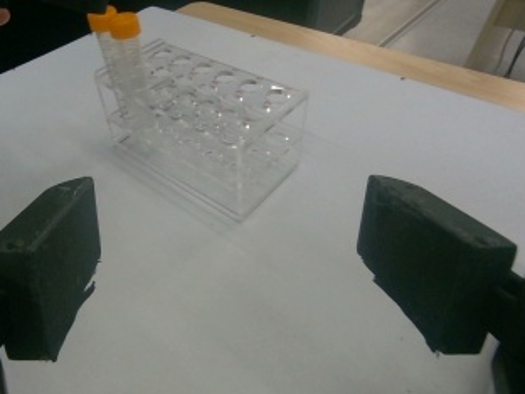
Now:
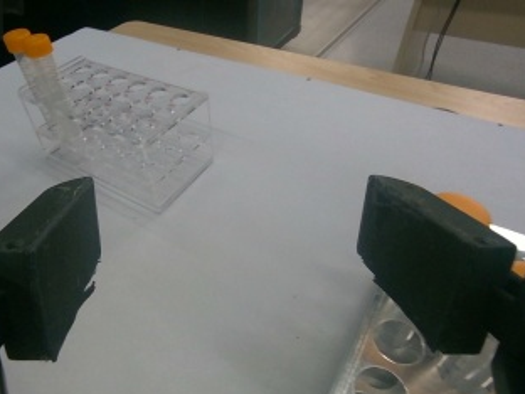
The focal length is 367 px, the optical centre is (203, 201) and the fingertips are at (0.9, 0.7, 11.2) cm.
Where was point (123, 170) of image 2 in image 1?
[203, 170]
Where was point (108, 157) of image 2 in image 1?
[185, 153]
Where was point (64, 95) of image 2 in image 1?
[145, 81]
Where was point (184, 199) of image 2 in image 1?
[266, 207]
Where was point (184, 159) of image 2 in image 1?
[272, 163]
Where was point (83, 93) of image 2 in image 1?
[164, 81]
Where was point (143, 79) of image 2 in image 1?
[232, 70]
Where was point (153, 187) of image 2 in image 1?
[237, 192]
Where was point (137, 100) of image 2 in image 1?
[226, 93]
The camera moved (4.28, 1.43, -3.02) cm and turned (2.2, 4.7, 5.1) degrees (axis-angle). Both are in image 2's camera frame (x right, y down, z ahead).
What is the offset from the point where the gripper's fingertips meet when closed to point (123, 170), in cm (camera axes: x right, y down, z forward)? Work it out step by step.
In image 1: (203, 170)
Lens distortion: small
Without the rotation = (203, 170) rotated by (-2.2, -4.7, -5.1) degrees = (171, 186)
Shift in x = 171 − 123 = 48 px
Pixels from centre = 171 − 203 = -32 px
Depth = (focal length × move right − pixels from centre × move ahead) ÷ shift = (367 × 4.28 − (-32) × (-3.02)) ÷ 48 = (1570.76 − 96.64) ÷ 48 = 1474.12 ÷ 48 = 30.7 cm
Right of the camera = (x − centre x) × depth ÷ focal length = (123 − 203) × 30.7 ÷ 367 = -6.7 cm
Down from the camera = (y − centre y) × depth ÷ focal length = (170 − 201) × 30.7 ÷ 367 = -2.6 cm
From the fingertips = (right, down, depth) − fingertips = (-6.7, -2.6, 30.7) − (0.9, 0.7, 11.2) = (-7.6, -3.3, 19.5) cm
Is that point where the fingertips would close? no
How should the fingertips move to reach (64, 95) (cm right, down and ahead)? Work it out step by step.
In image 1: (145, 81)
Lens distortion: small
Without the rotation = (145, 81) rotated by (-2.2, -4.7, -5.1) degrees = (105, 101)
Shift in x = 105 − 64 = 41 px
Pixels from centre = 105 − 203 = -98 px
Depth = (focal length × move right − pixels from centre × move ahead) ÷ shift = (367 × 4.28 − (-98) × (-3.02)) ÷ 41 = (1570.76 − 295.96) ÷ 41 = 1274.8 ÷ 41 = 31.1 cm
Right of the camera ≈ -11.8 cm
Down from the camera ≈ -9.1 cm
From the fingertips = (right, down, depth) − fingertips = (-11.8, -9.1, 31.1) − (0.9, 0.7, 11.2) = (-12.7, -9.8, 19.9) cm
Is that point where the fingertips would close? no
